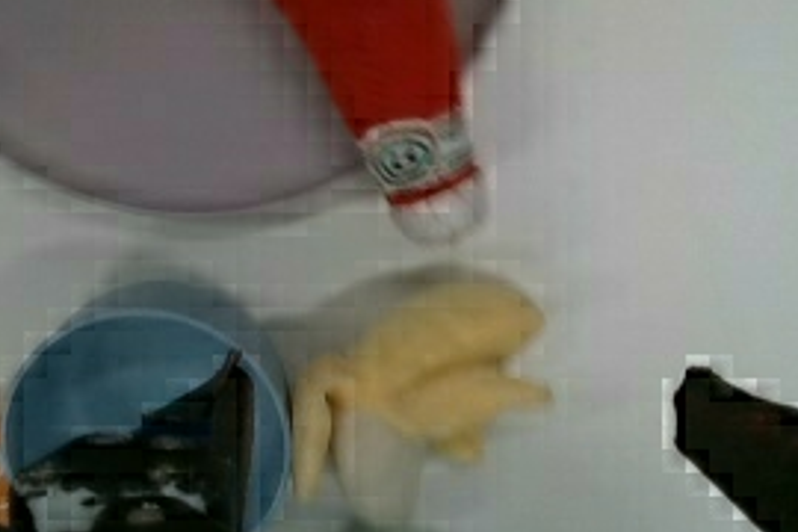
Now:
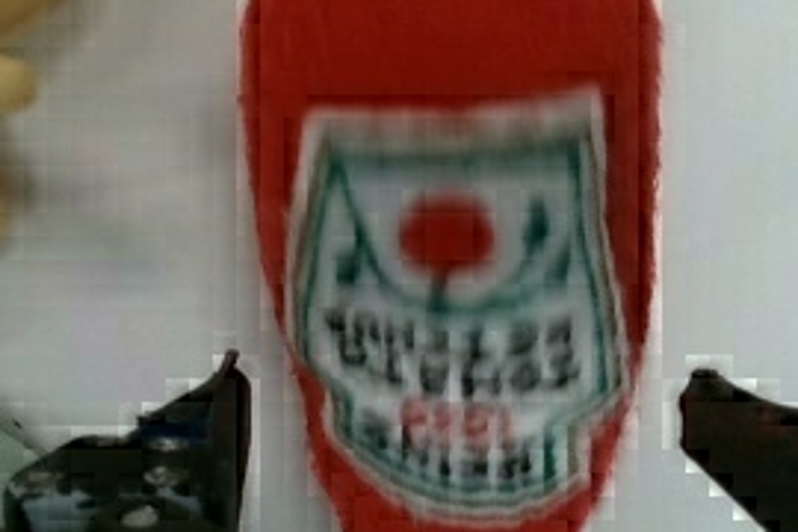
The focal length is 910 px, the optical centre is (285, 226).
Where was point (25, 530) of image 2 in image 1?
on the gripper
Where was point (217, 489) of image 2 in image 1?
on the gripper
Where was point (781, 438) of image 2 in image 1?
on the gripper
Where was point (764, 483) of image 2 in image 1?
on the gripper
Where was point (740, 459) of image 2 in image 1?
on the gripper
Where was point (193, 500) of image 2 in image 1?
on the gripper
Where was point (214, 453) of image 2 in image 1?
on the gripper
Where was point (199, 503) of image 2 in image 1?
on the gripper
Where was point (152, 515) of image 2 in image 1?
on the gripper
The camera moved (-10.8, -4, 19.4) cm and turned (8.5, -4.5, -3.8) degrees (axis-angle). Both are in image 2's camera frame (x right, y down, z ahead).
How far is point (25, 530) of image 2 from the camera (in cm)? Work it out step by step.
Match in image 1: it moves with the camera, so can't triangulate
Estimated depth ≈ 10.5 cm
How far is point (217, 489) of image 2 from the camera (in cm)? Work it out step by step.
Match in image 1: it moves with the camera, so can't triangulate
Estimated depth ≈ 11.5 cm
